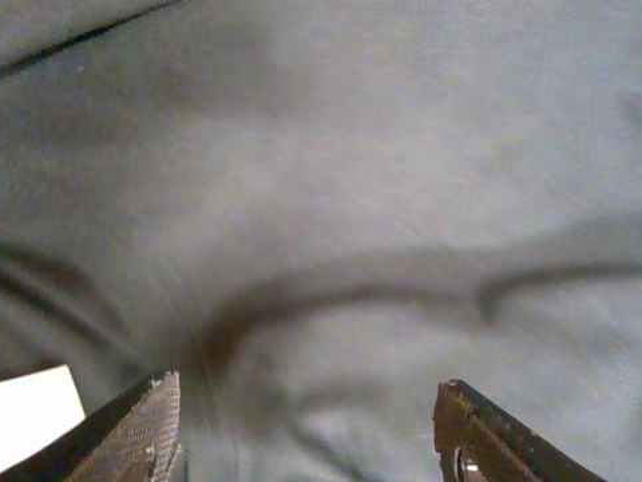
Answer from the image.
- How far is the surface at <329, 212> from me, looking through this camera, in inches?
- 7.6 in
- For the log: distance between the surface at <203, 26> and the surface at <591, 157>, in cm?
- 20.4 cm
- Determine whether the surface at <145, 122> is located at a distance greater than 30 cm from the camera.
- No
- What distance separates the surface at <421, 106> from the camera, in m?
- 0.196 m
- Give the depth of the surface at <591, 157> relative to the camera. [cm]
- 23.3 cm
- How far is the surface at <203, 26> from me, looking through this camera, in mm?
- 160 mm
